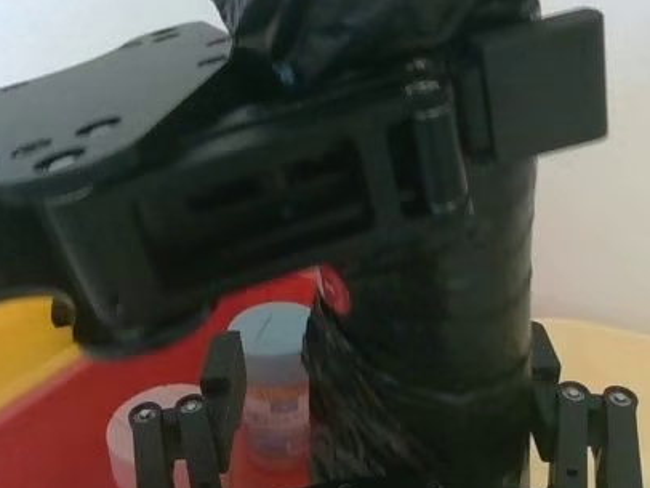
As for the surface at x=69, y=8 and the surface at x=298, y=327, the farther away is the surface at x=69, y=8.
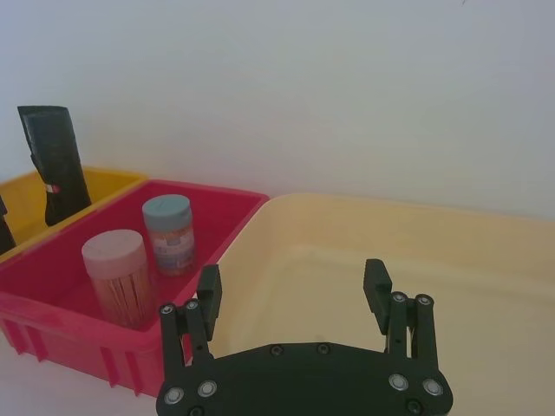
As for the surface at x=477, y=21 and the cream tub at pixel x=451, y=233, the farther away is the cream tub at pixel x=451, y=233.
